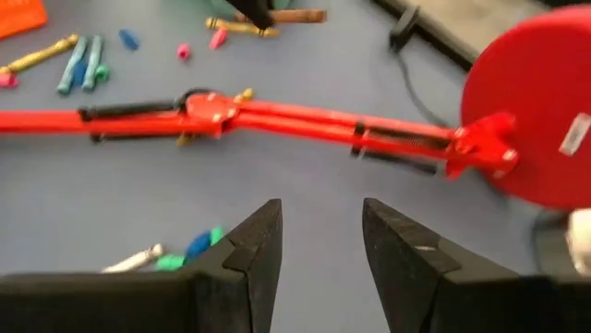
Operator: What's the camera depth reading for the surface at (585, 78)?
Robot: 191 millimetres
Operator: Need depth of the surface at (256, 277) from the camera.
Robot: 66 millimetres
Operator: What's the camera depth reading for the surface at (357, 121)?
Robot: 241 millimetres
